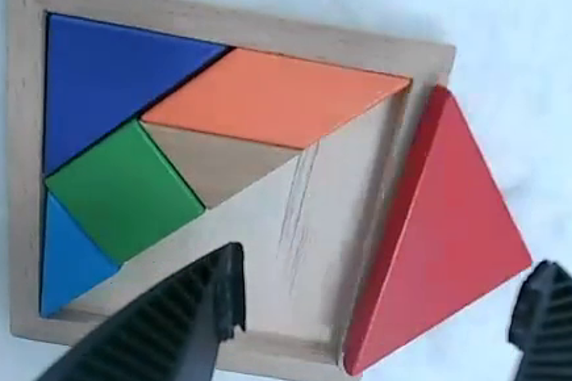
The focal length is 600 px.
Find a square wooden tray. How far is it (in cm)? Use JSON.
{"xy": [230, 16], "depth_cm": 16.4}
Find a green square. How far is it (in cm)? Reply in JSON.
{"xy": [128, 192], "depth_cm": 18.7}
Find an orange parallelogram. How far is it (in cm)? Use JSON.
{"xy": [271, 99], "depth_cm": 17.3}
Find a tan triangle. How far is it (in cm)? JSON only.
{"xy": [220, 158], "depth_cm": 18.1}
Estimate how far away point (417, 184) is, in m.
0.180
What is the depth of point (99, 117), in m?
0.181
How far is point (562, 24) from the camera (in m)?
0.168
